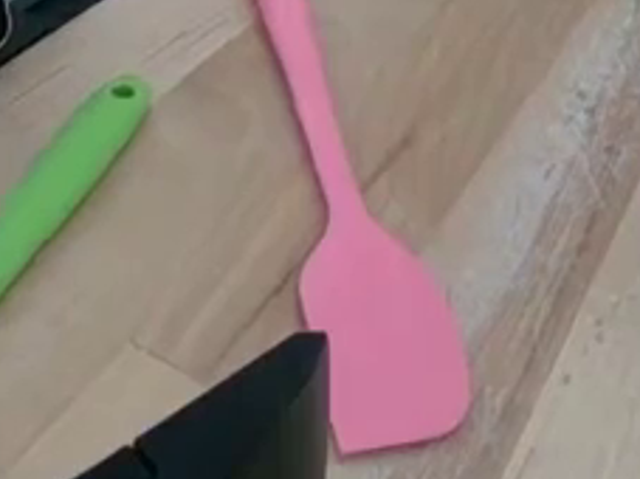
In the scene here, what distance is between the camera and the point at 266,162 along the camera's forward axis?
0.274 m

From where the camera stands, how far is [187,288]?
0.241 metres

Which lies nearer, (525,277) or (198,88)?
(525,277)

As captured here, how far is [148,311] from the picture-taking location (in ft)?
0.770

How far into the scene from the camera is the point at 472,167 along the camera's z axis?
284 mm

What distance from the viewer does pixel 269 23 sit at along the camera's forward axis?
0.309 m

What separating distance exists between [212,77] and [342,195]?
0.064m

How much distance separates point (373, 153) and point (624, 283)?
0.085m

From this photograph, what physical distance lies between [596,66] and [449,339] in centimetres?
14.6

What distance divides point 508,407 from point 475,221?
6.2 centimetres

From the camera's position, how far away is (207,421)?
0.081m

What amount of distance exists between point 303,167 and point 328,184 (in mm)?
12

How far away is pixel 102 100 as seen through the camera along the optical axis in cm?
26.9

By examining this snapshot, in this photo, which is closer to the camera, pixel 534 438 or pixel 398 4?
pixel 534 438

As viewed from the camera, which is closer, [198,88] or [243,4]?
[198,88]

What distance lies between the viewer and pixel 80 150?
0.841 ft

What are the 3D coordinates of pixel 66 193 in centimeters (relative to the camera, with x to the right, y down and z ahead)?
(-6.6, -1.3, 24.8)

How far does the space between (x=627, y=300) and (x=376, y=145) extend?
8.9cm

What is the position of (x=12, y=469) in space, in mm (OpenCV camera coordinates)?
(-65, 49, 204)

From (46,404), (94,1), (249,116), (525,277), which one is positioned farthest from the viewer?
(94,1)

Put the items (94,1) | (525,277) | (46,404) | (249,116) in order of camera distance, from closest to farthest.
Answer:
(46,404), (525,277), (249,116), (94,1)

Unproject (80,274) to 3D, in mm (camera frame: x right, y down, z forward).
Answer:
(-60, 9, 239)

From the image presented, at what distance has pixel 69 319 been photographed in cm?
23.0
